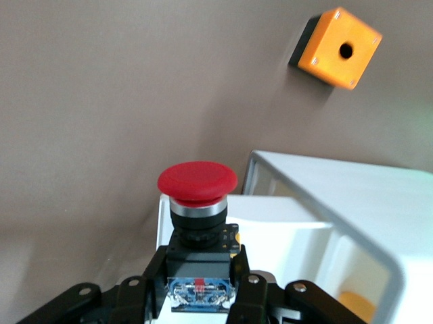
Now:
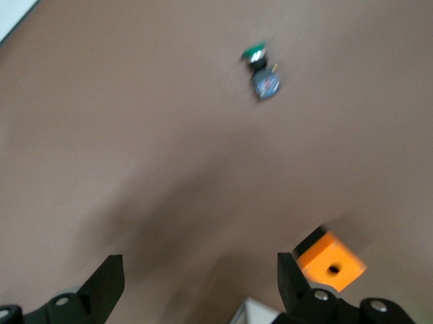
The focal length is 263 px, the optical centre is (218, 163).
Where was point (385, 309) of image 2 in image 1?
on the gripper
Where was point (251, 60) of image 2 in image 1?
out of view
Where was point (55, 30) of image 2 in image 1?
out of view
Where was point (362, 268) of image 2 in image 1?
[378, 39]
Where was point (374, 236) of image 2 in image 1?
[374, 13]
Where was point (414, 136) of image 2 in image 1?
out of view
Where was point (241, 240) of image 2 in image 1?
[222, 74]
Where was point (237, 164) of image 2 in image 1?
out of view
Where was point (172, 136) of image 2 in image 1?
out of view
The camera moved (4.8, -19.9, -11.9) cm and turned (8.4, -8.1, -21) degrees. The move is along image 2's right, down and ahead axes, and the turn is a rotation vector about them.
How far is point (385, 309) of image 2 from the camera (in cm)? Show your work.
Match in image 1: it moves with the camera, so can't triangulate
Depth: about 9.2 cm
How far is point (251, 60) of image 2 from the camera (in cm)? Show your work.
Match in image 1: out of view, so can't triangulate
Depth: about 40.0 cm
